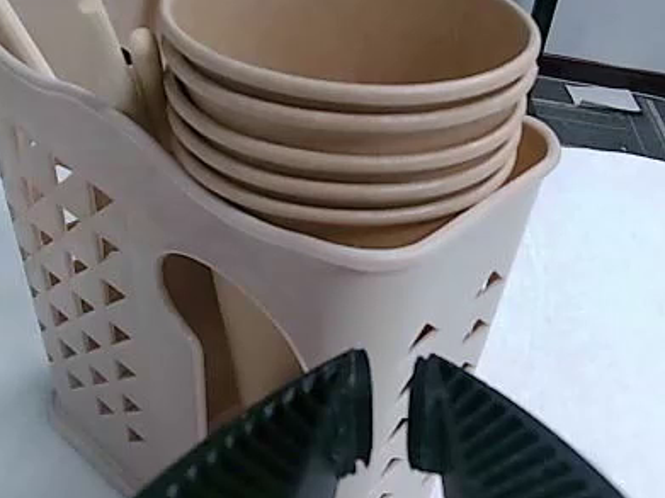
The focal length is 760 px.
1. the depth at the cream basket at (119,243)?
The cream basket at (119,243) sits about 18.9 cm away.
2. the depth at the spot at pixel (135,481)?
The spot at pixel (135,481) sits about 26.4 cm away.
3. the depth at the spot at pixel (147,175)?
The spot at pixel (147,175) sits about 16.2 cm away.
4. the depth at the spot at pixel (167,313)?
The spot at pixel (167,313) sits about 18.9 cm away.
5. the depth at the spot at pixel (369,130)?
The spot at pixel (369,130) sits about 12.7 cm away.
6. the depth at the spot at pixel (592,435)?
The spot at pixel (592,435) sits about 30.1 cm away.
